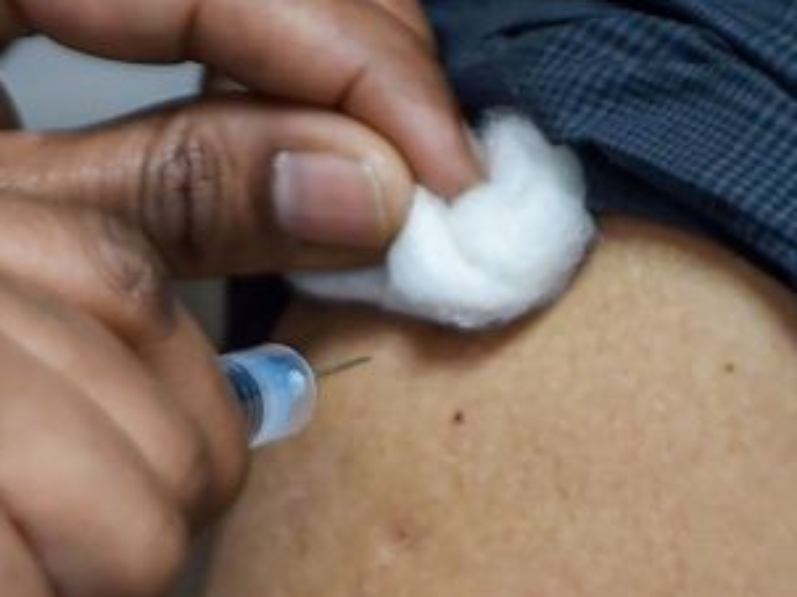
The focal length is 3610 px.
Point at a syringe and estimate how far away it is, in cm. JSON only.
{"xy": [275, 389], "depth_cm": 41.4}
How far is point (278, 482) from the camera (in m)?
0.430
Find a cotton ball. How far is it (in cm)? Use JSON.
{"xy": [481, 239], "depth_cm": 41.4}
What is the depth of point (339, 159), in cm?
42.1
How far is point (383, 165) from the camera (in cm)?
41.9
